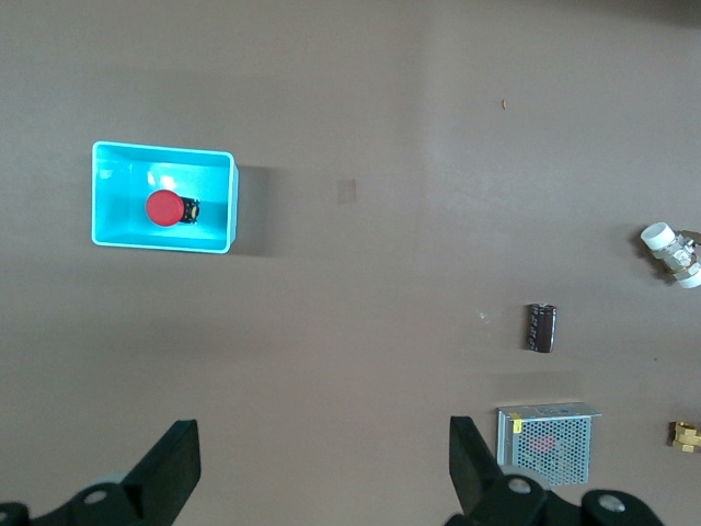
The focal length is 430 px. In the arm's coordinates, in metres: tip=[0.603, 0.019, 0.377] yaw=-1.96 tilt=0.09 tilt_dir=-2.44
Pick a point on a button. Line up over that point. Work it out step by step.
Button: at (165, 207)
Spot straight below the gripper: (322, 278)
Offset right in the image ≈ -0.161 m
Offset up in the image ≈ 0.093 m
Image right, in the arm's axes = (cos(yaw), sin(yaw)) = (cos(-1.96), sin(-1.96)) = (-0.379, -0.925)
Image up, in the arm's axes = (-sin(yaw), cos(yaw)) = (0.925, -0.379)
Move = offset right × image right + offset up × image up = -0.161 × (-0.379, -0.925) + 0.093 × (0.925, -0.379) = (0.147, 0.114) m
New position = tip + move = (0.603, 0.019) + (0.147, 0.114) = (0.750, 0.133) m
Length of the move = √(0.147² + 0.114²) = 0.186 m
Lined up before the move (within 0.02 m)? 0.186 ≥ 0.02, so no
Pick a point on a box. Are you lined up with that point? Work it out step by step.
Box: at (165, 149)
Spot straight below the gripper: (322, 278)
Offset right in the image ≈ -0.160 m
Offset up in the image ≈ 0.154 m
Image right, in the arm's axes = (cos(yaw), sin(yaw)) = (cos(-1.96), sin(-1.96)) = (-0.379, -0.925)
Image up, in the arm's axes = (-sin(yaw), cos(yaw)) = (0.925, -0.379)
Move = offset right × image right + offset up × image up = -0.160 × (-0.379, -0.925) + 0.154 × (0.925, -0.379) = (0.203, 0.090) m
New position = tip + move = (0.603, 0.019) + (0.203, 0.090) = (0.806, 0.109) m
Length of the move = √(0.203² + 0.090²) = 0.222 m
Lined up (within 0.02 m)? 0.222 ≥ 0.02, so no
